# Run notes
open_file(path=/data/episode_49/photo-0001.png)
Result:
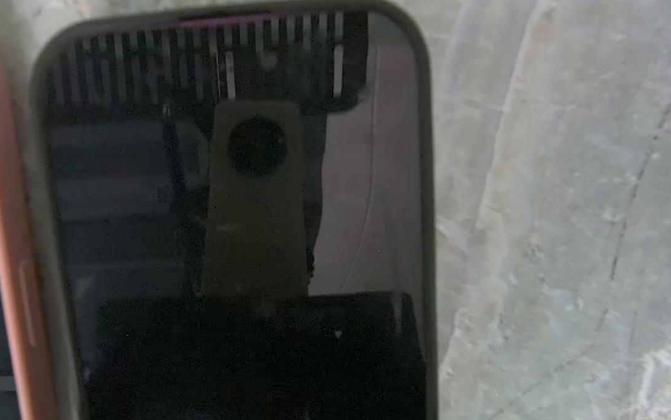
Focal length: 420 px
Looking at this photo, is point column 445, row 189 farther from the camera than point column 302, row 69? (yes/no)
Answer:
yes
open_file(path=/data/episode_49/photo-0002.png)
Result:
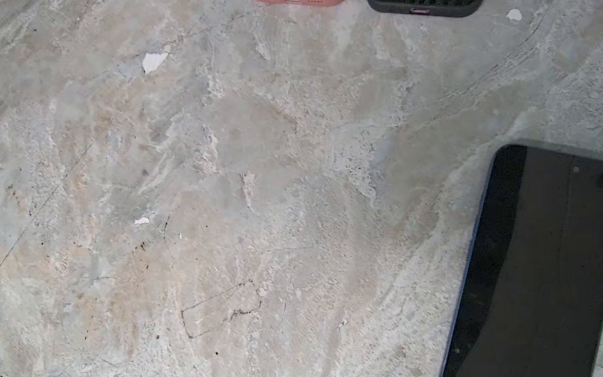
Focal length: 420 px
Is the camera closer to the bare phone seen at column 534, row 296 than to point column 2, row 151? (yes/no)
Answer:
yes
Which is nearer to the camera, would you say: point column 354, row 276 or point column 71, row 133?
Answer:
point column 354, row 276
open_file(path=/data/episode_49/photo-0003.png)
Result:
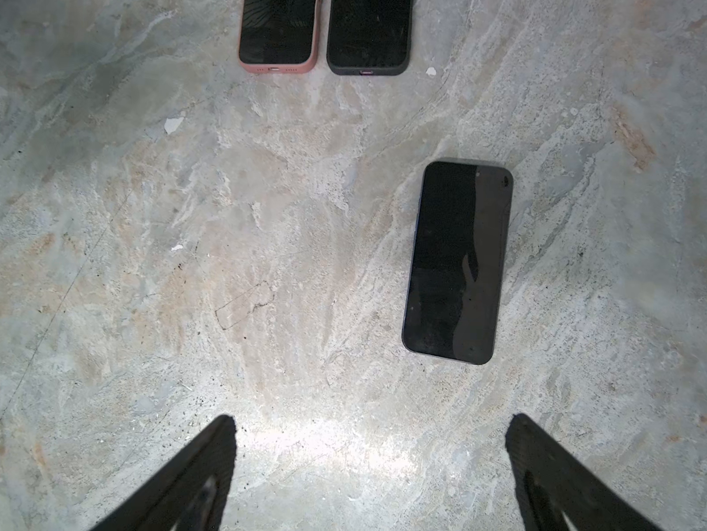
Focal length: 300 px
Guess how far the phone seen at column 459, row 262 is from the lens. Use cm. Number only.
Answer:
23.2
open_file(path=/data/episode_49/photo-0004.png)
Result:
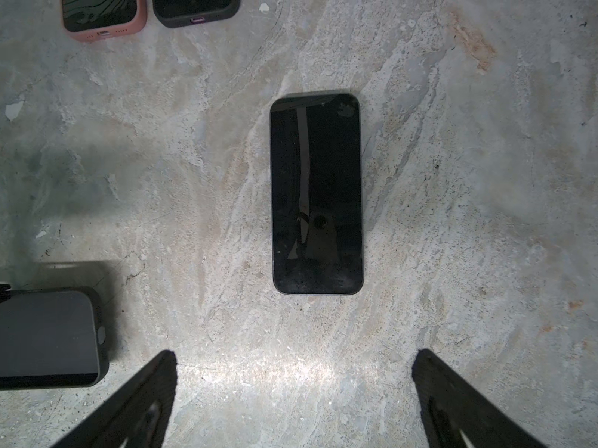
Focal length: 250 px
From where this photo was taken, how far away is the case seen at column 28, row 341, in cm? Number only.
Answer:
21.8
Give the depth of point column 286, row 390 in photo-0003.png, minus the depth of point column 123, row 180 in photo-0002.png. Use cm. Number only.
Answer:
-5.0
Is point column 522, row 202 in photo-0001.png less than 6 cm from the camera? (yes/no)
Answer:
no
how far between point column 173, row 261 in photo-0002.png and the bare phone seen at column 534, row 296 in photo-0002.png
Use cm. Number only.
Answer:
22.0
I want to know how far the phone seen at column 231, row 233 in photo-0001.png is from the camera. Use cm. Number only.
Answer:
7.8
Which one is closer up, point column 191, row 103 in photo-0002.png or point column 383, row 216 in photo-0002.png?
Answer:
point column 383, row 216 in photo-0002.png
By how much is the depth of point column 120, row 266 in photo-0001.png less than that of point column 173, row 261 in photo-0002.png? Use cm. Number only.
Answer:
20.7
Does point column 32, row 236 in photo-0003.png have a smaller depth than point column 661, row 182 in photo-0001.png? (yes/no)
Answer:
no
